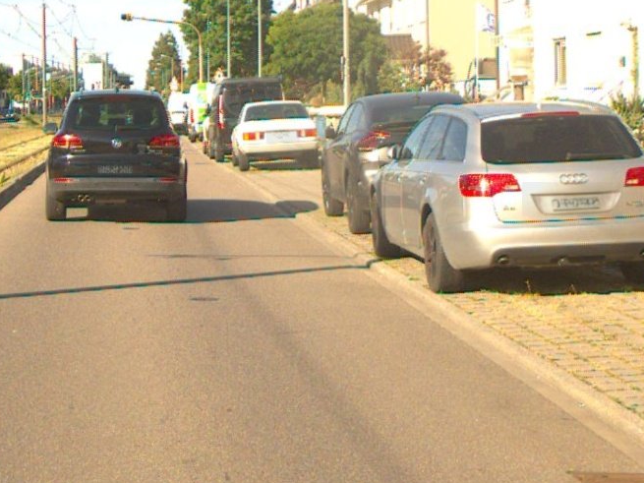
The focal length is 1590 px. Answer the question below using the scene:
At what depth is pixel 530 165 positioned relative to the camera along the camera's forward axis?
485 inches

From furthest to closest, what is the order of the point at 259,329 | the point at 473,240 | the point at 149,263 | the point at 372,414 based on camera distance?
1. the point at 149,263
2. the point at 473,240
3. the point at 259,329
4. the point at 372,414

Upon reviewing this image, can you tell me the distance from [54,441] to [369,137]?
36.3 ft

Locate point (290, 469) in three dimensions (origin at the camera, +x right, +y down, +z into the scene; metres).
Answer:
(-0.14, 0.93, 6.91)

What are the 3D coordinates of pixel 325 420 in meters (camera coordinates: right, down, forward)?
(0.01, 0.84, 8.01)

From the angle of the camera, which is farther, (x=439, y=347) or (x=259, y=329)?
(x=259, y=329)

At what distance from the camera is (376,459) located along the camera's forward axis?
714 centimetres

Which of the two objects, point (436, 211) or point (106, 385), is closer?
point (106, 385)

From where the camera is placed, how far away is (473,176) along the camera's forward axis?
12413 mm

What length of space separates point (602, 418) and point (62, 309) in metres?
4.88

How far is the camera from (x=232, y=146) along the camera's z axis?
4097 cm

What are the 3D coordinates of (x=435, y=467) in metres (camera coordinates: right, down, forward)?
(0.47, 0.92, 7.01)

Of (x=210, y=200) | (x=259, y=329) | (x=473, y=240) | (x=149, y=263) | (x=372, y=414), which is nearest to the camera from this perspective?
(x=372, y=414)

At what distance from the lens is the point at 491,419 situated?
818 centimetres

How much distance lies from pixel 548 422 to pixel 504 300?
14.3 feet

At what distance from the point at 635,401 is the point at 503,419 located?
90cm

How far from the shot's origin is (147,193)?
774 inches

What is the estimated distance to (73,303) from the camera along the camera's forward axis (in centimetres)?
1209

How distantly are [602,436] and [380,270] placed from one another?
734 centimetres

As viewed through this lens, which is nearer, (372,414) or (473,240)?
(372,414)

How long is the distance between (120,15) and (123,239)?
204ft

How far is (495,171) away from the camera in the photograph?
12.3 meters

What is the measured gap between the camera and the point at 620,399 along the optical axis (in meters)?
8.56
